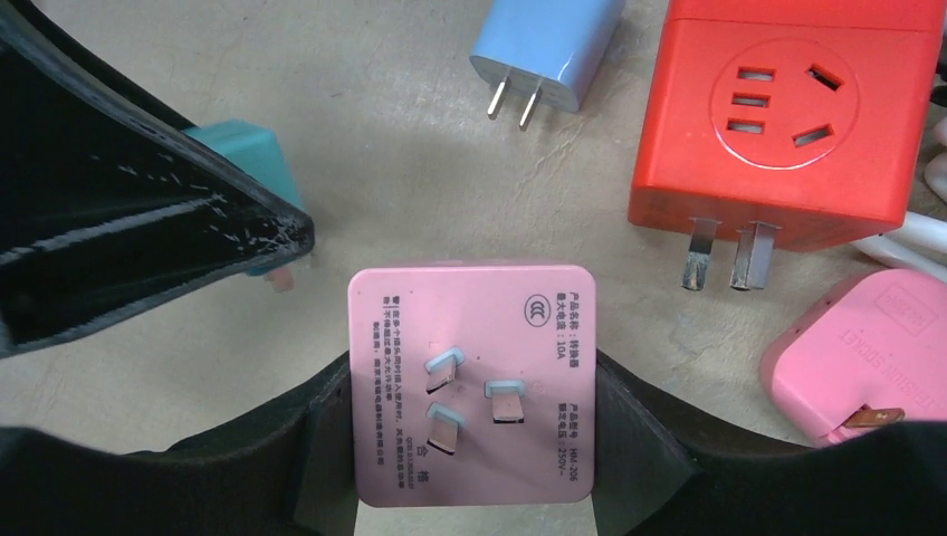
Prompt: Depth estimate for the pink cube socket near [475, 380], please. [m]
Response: 0.114

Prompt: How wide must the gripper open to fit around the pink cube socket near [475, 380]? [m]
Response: 0.057

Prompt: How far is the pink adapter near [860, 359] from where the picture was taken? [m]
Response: 0.139

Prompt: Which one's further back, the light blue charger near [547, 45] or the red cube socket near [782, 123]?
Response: light blue charger

